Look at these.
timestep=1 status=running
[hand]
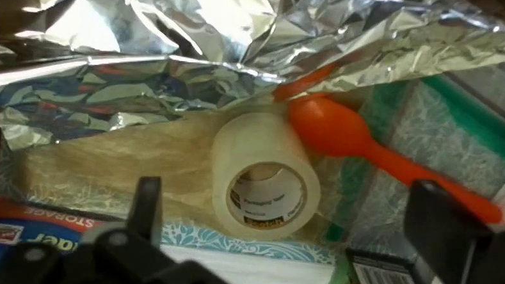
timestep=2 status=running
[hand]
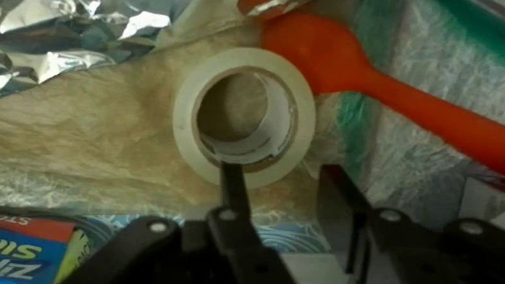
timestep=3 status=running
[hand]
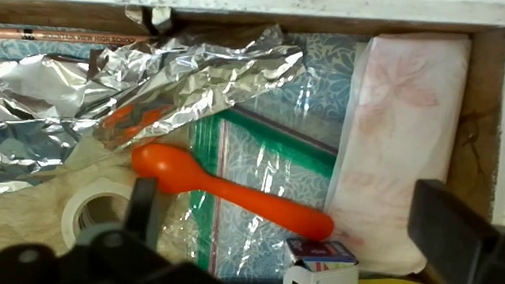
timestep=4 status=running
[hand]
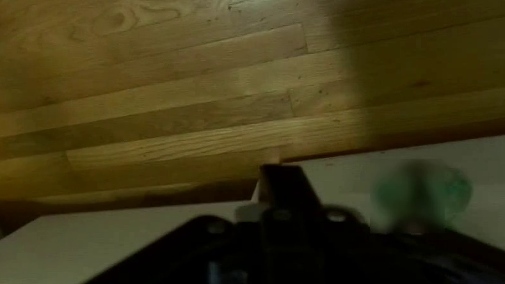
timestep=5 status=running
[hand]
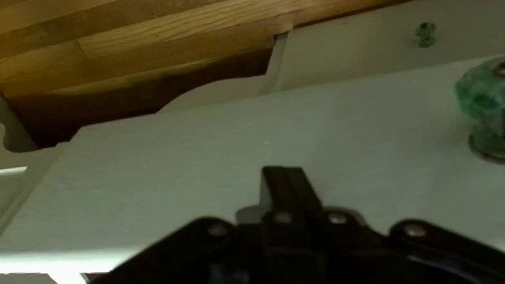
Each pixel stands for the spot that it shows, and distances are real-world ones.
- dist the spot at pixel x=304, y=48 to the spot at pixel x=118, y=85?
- 463 millimeters.
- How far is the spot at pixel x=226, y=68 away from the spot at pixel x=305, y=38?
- 211 millimeters.
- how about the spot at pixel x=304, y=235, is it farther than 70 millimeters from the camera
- Yep.
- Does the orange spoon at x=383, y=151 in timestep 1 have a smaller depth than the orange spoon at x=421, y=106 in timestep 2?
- Nope.
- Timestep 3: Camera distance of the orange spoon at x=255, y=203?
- 352 millimeters.
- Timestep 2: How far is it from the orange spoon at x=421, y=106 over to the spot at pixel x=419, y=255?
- 156 millimeters.
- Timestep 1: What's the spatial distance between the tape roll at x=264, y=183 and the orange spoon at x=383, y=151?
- 77 millimeters.
